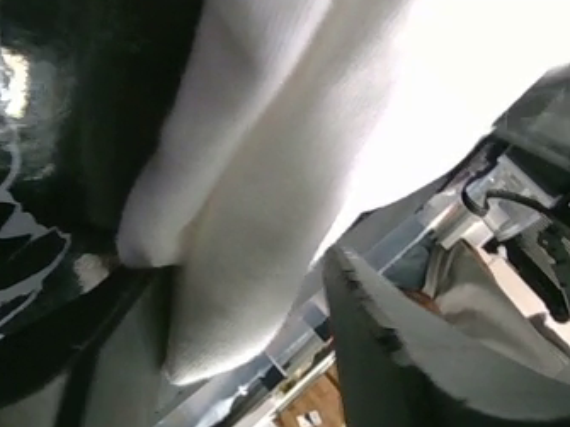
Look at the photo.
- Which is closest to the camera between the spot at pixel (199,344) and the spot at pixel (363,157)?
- The spot at pixel (363,157)
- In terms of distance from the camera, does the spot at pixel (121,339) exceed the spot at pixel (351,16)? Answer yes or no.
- Yes
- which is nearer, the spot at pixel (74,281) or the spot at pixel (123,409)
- The spot at pixel (123,409)
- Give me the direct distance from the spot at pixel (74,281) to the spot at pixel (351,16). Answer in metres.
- 0.081 metres
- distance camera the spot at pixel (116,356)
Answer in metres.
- 0.099 metres
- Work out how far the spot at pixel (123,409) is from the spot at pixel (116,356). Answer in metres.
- 0.013 metres
